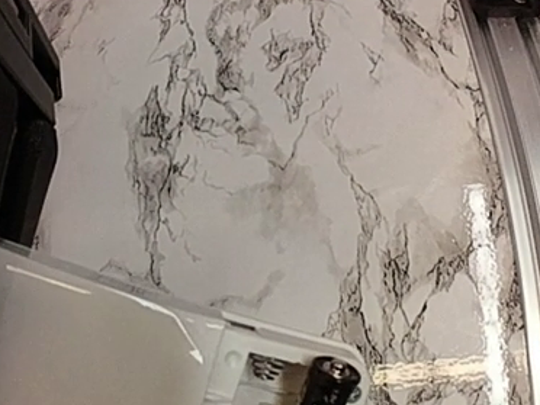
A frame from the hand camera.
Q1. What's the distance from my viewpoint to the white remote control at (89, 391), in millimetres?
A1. 83

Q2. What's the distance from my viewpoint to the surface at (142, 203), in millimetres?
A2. 293

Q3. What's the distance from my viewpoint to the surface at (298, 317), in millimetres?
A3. 254

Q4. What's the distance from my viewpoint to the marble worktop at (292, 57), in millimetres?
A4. 312

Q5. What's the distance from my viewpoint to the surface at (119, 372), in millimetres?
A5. 84

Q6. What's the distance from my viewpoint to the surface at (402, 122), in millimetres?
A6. 282

